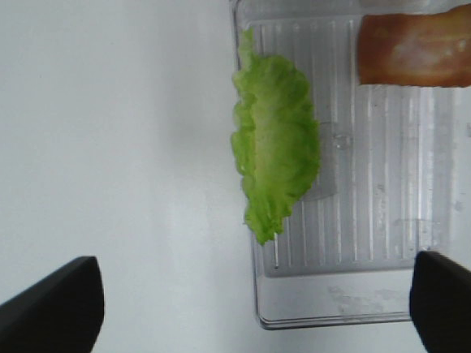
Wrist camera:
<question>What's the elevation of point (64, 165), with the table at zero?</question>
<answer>It's 0.0 cm up.</answer>
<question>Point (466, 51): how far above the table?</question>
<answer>It's 3.7 cm up.</answer>
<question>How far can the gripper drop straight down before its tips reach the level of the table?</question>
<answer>The drop is 15.0 cm.</answer>
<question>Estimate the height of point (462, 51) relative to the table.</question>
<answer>Its height is 3.3 cm.</answer>
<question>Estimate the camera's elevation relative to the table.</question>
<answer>The camera is at 26.3 cm.</answer>
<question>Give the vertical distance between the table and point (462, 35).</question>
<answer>Its height is 3.3 cm.</answer>
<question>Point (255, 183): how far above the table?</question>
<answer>It's 3.1 cm up.</answer>
